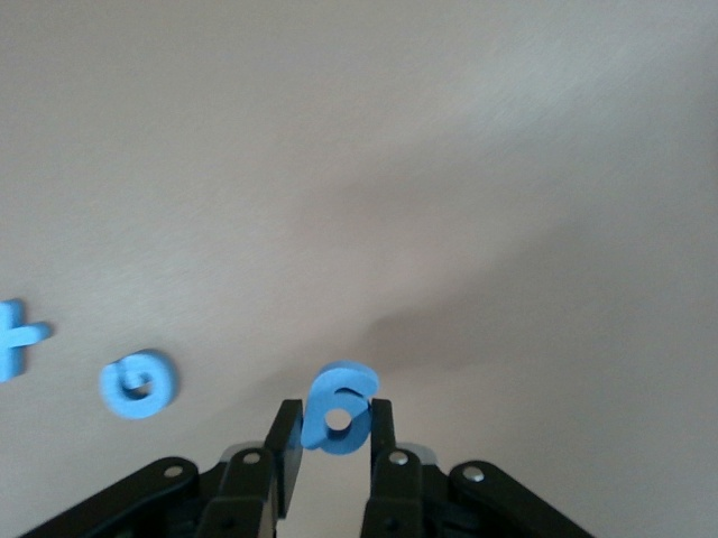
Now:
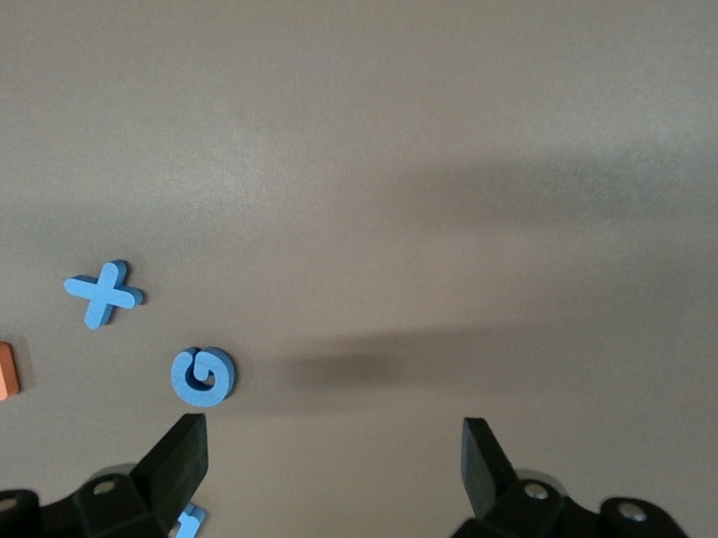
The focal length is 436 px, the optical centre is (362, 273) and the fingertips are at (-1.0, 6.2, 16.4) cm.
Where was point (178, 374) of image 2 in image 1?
[108, 389]
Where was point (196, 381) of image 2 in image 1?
[130, 391]
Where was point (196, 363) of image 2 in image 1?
[124, 372]
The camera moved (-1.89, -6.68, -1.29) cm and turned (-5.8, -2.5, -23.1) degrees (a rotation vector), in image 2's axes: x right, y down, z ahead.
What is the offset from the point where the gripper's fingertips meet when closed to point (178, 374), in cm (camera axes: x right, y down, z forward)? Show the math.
Same point in image 1: (108, 389)
Lens distortion: small
Without the rotation = (108, 389) rotated by (5.8, 2.5, 23.1) degrees = (119, 241)
Disparity in y = 241 − 374 = -133 px
Pixels from centre = 241 − 273 = -32 px
Depth = (focal length × move down − pixels from centre × move ahead) ÷ disparity = (436 × (-6.68) − (-32) × (-1.29)) ÷ (-133) = (-2912.48 − 41.28) ÷ (-133) = -2953.76 ÷ (-133) = 22.2 cm
Right of the camera = (x − centre x) × depth ÷ focal length = (178 − 362) × 22.2 ÷ 436 = -9.4 cm
Down from the camera = (y − centre y) × depth ÷ focal length = (374 − 273) × 22.2 ÷ 436 = 5.1 cm
From the fingertips = (right, down, depth) − fingertips = (-9.4, 5.1, 22.2) − (-1.0, 6.2, 16.4) = (-8.4, -1.1, 5.8) cm
Between the fingers? no
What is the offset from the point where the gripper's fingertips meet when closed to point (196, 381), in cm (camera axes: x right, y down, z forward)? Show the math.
Same point in image 1: (130, 391)
Lens distortion: small
Without the rotation = (130, 391) rotated by (5.8, 2.5, 23.1) degrees = (138, 251)
Disparity in y = 251 − 381 = -130 px
Pixels from centre = 251 − 273 = -22 px
Depth = (focal length × move down − pixels from centre × move ahead) ÷ disparity = (436 × (-6.68) − (-22) × (-1.29)) ÷ (-130) = (-2912.48 − 28.38) ÷ (-130) = -2940.86 ÷ (-130) = 22.6 cm
Right of the camera = (x − centre x) × depth ÷ focal length = (196 − 362) × 22.6 ÷ 436 = -8.6 cm
Down from the camera = (y − centre y) × depth ÷ focal length = (381 − 273) × 22.6 ÷ 436 = 5.6 cm
From the fingertips = (right, down, depth) − fingertips = (-8.6, 5.6, 22.6) − (-1.0, 6.2, 16.4) = (-7.6, -0.6, 6.2) cm
Between the fingers? no
